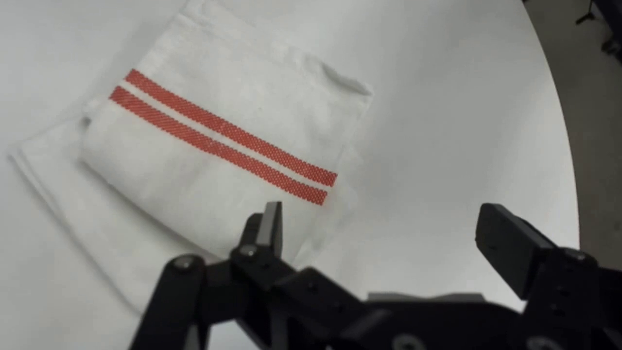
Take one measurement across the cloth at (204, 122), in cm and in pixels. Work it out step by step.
Physical size ≈ 16.9 cm
Edges: (125, 78), (335, 195)
Size in pixels = √((335 − 125)² + (195 − 78)²) = 240 px
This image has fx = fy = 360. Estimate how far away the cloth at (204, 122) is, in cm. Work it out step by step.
Depth = focal length × physical size ÷ size in pixels = 360 × 16.9 ÷ 240 = 25.3 cm
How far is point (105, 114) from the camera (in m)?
0.230
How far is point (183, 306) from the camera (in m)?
0.092
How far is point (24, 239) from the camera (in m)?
0.212
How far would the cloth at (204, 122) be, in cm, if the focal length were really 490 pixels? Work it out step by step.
Depth = focal length × physical size ÷ size in pixels = 490 × 16.9 ÷ 240 = 34.5 cm
